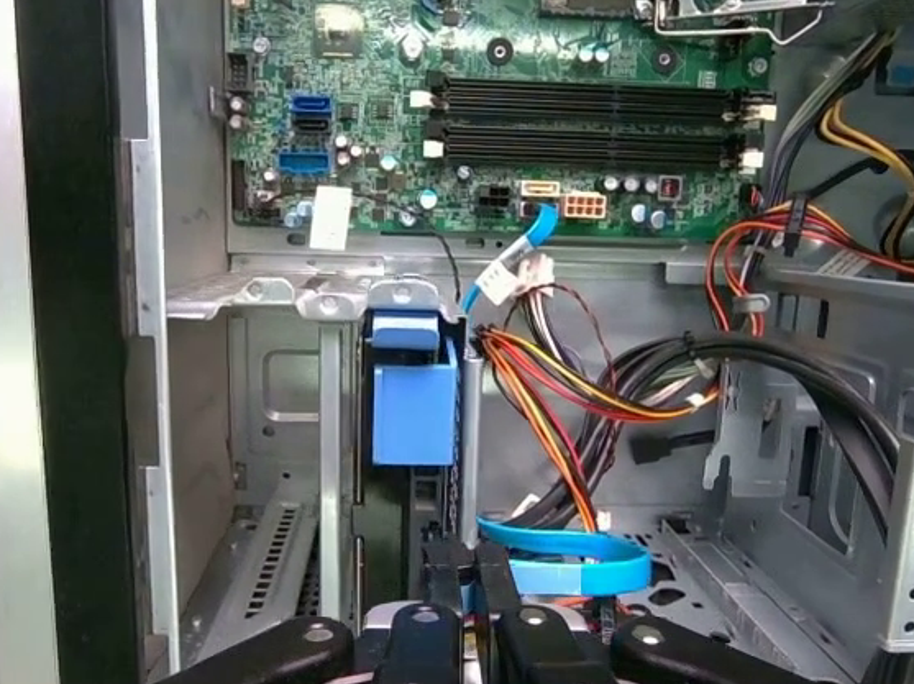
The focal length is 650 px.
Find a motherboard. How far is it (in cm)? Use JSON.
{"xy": [468, 72], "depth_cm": 29.4}
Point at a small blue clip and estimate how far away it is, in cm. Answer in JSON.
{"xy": [622, 570], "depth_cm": 17.0}
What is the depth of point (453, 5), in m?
0.290
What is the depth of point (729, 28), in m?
0.288
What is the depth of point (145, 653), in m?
0.162
